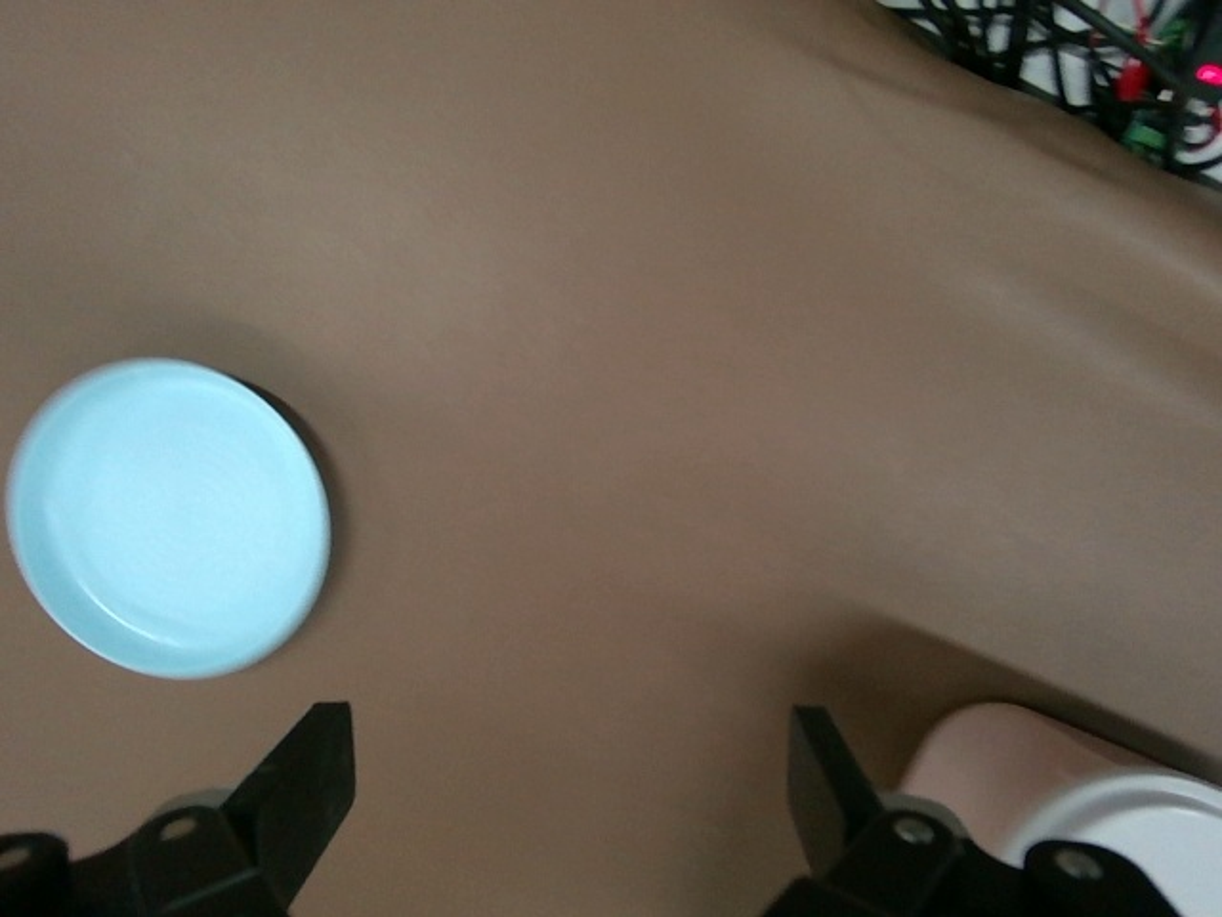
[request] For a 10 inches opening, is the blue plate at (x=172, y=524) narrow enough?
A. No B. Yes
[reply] B
